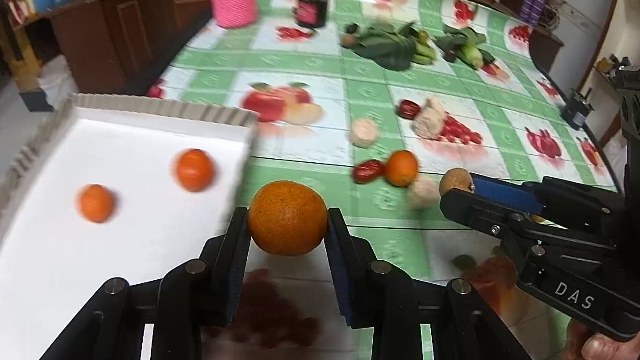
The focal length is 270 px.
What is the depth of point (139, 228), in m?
0.181
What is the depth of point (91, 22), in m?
1.001
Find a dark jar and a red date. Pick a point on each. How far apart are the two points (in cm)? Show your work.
Dark jar: at (312, 7), depth ≈ 41.5 cm
Red date: at (367, 170), depth ≈ 22.1 cm
Offset across the image ≈ 25.9 cm
Depth offset = 41.5 − 22.1 = 19.4 cm
Total distance = √(offset across the image² + depth offset²) = √(25.9² + 19.4²) = 32.4 cm
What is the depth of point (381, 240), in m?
0.191
